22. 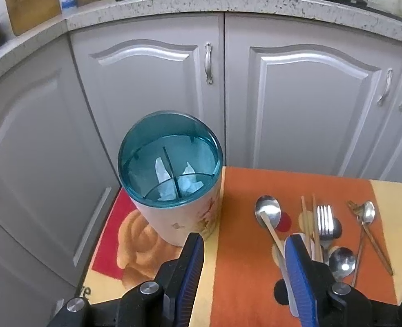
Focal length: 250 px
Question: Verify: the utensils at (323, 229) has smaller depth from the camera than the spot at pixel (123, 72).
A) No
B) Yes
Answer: B) Yes

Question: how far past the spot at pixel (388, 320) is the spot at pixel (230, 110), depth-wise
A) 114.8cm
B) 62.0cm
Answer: B) 62.0cm

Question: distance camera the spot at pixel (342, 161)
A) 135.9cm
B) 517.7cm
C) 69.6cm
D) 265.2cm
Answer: C) 69.6cm

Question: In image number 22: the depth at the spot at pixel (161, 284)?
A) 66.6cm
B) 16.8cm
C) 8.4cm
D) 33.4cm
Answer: C) 8.4cm

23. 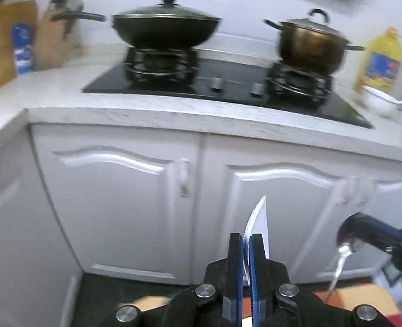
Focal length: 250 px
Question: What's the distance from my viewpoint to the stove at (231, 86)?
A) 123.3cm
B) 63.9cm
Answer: B) 63.9cm

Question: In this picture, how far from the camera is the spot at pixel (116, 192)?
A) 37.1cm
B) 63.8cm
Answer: B) 63.8cm

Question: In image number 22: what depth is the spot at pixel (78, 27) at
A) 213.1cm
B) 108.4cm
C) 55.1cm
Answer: C) 55.1cm

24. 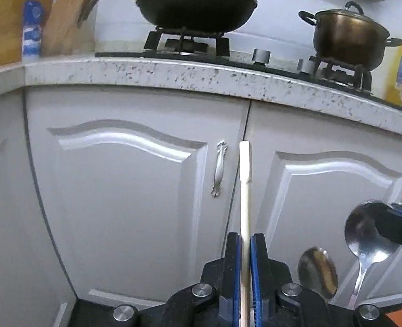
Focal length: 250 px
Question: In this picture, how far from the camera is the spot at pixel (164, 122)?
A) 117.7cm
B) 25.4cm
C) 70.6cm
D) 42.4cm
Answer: D) 42.4cm

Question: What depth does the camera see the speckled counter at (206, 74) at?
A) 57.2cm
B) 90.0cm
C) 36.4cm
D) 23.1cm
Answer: C) 36.4cm

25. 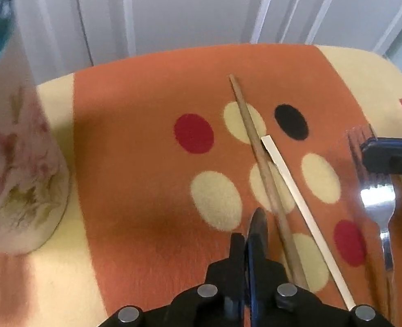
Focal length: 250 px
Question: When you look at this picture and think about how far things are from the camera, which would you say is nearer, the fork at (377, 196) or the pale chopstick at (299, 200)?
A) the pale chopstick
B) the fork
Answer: B) the fork

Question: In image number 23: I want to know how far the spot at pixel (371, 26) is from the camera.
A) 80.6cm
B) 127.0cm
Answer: A) 80.6cm

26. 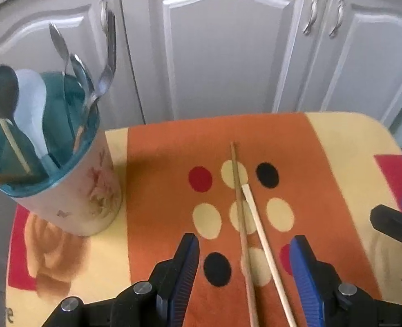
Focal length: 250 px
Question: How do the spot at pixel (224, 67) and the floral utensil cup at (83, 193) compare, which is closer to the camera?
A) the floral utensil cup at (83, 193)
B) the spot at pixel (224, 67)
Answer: A) the floral utensil cup at (83, 193)

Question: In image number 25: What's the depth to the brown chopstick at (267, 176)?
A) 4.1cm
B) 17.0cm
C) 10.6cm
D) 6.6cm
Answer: B) 17.0cm

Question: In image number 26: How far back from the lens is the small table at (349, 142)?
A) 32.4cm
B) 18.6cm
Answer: A) 32.4cm

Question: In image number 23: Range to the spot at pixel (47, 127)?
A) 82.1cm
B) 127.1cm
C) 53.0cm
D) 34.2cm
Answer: C) 53.0cm

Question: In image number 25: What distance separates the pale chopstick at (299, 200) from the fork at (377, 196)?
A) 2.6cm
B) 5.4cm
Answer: B) 5.4cm

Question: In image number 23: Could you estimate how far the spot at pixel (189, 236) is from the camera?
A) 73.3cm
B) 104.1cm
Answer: A) 73.3cm

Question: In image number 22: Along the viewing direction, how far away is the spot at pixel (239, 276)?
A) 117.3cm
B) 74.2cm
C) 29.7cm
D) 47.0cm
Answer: C) 29.7cm

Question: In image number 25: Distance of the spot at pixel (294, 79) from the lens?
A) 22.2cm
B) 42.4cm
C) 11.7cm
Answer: A) 22.2cm

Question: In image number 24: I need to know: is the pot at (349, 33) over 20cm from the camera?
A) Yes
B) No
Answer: A) Yes

